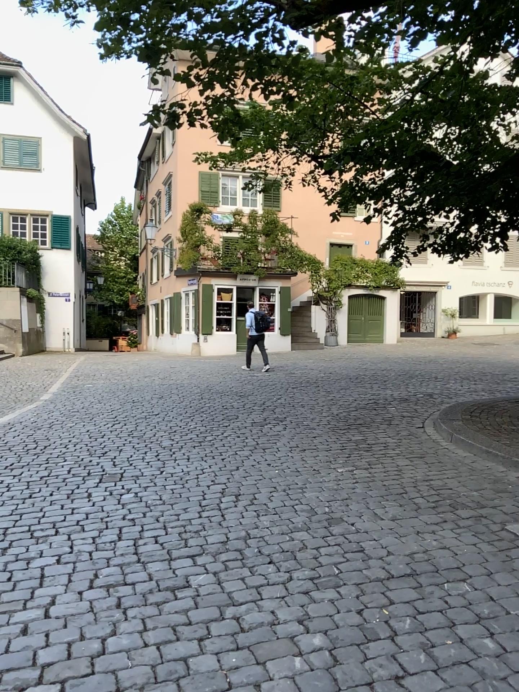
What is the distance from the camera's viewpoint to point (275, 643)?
2.46 metres

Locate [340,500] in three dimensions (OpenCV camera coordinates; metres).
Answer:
(0.59, 1.16, 4.25)

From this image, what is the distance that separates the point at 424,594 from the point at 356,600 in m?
0.35

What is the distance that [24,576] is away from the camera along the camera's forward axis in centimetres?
312

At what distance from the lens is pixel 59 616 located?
8.86ft

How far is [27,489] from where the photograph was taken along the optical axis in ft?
14.9

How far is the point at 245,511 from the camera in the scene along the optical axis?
13.4 ft

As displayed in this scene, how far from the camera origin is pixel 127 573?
3135 millimetres

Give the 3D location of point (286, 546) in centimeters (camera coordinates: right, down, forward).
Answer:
(16, 122, 346)

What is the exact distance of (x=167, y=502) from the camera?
4.25 metres

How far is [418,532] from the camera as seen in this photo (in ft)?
12.0

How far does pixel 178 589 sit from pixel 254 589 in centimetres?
39

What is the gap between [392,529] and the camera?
3.69 m

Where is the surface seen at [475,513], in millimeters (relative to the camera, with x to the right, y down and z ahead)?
(1482, 1168, 3953)
